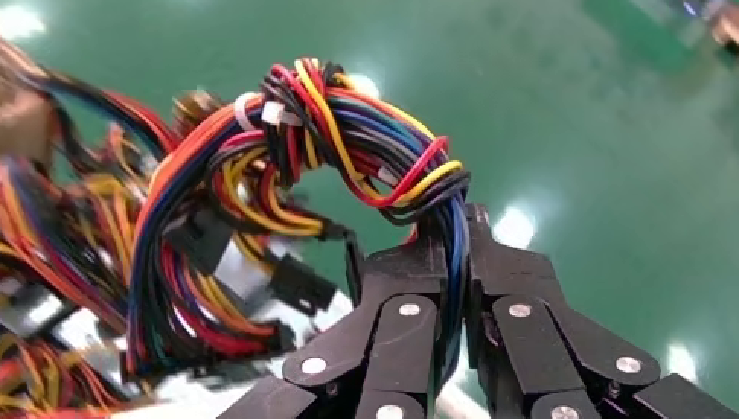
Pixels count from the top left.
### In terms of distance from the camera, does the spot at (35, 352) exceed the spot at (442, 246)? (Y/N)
Y

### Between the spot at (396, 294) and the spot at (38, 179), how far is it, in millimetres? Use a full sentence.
As the crow flies, the spot at (38, 179) to the spot at (396, 294) is 348 mm.

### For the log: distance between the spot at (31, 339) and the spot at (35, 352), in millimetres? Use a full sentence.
Measured point to point, the spot at (31, 339) and the spot at (35, 352) are 30 mm apart.

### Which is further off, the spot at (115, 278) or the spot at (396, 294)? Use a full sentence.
Of the spot at (115, 278) and the spot at (396, 294), the camera is farther from the spot at (115, 278).

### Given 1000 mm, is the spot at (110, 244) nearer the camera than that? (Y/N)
Y

